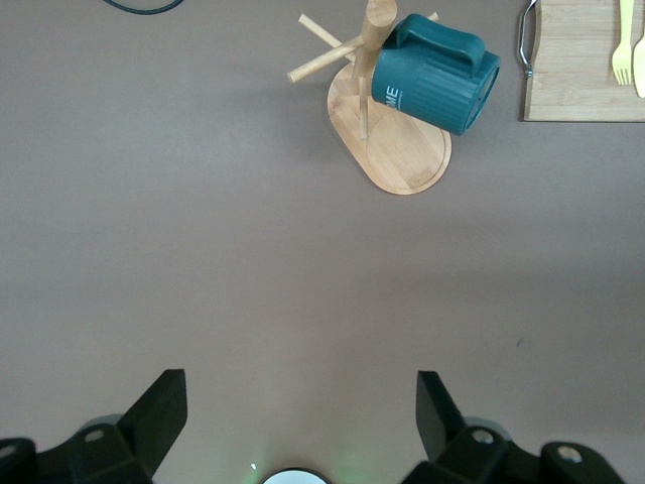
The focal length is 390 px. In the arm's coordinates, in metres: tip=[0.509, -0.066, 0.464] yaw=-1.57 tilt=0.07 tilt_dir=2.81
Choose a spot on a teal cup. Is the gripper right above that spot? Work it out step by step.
Teal cup: at (435, 73)
Going straight down, the gripper lands at: (325, 241)
Error right in the picture ≈ 0.106 m
Error up in the picture ≈ 0.183 m
Picture right, in the arm's axes = (cos(yaw), sin(yaw)) = (cos(-1.57), sin(-1.57)) = (0.001, -1.000)
Picture up, in the arm's axes = (-sin(yaw), cos(yaw)) = (1.000, 0.001)
Move = error right × picture right + error up × picture up = 0.106 × (0.001, -1.000) + 0.183 × (1.000, 0.001) = (0.183, -0.106) m
Target = tip + move = (0.509, -0.066) + (0.183, -0.106) = (0.692, -0.172) m
Distance to move = √(0.183² + (-0.106)²) = 0.211 m
Lined up (within 0.02 m)? 0.211 ≥ 0.02, so no
